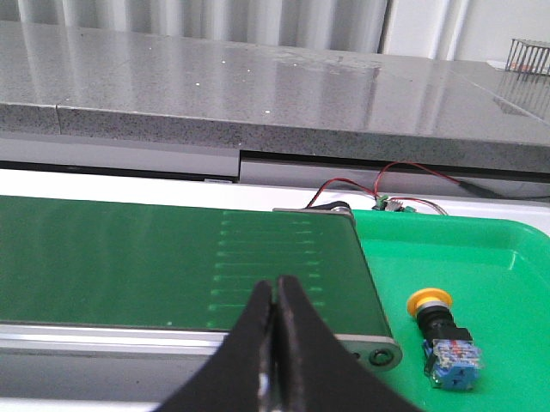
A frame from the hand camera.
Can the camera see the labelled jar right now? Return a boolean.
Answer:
false
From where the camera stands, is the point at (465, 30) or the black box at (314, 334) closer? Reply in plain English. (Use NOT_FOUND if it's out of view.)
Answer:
NOT_FOUND
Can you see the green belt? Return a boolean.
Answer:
true
